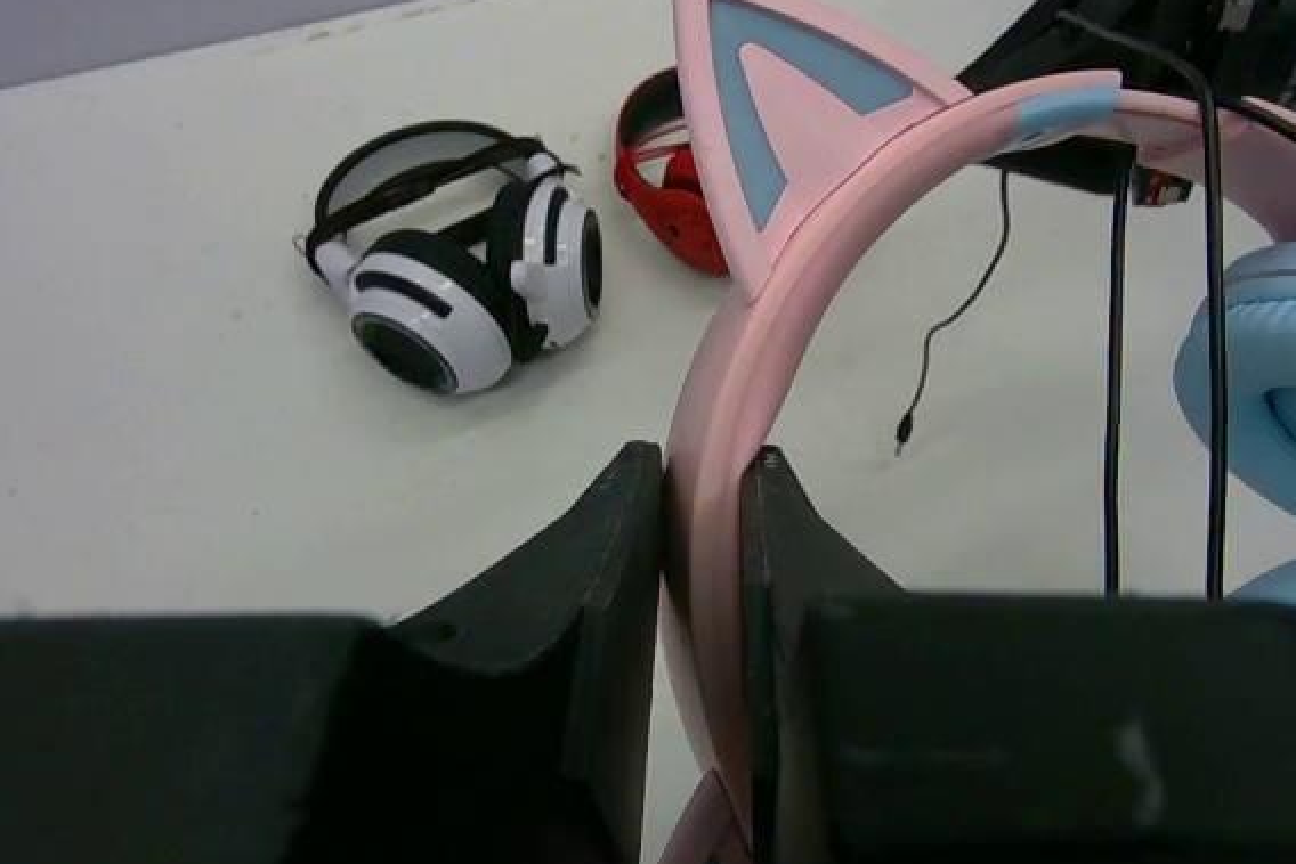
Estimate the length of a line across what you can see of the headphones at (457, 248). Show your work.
Physical size ≈ 13.2 cm
Edge pixels: (350, 307), (566, 189)
Size in the image = √((566 − 350)² + (307 − 189)²) = 246 px
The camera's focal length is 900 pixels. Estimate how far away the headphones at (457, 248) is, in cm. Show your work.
Depth = focal length × physical size ÷ size in the image = 900 × 13.2 ÷ 246 = 48.3 cm
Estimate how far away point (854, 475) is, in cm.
53.7
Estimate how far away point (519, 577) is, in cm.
8.8
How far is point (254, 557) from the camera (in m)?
0.46
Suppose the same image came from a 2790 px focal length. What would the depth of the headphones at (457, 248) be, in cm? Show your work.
Depth = focal length × physical size ÷ size in the image = 2790 × 13.2 ÷ 246 = 149.7 cm
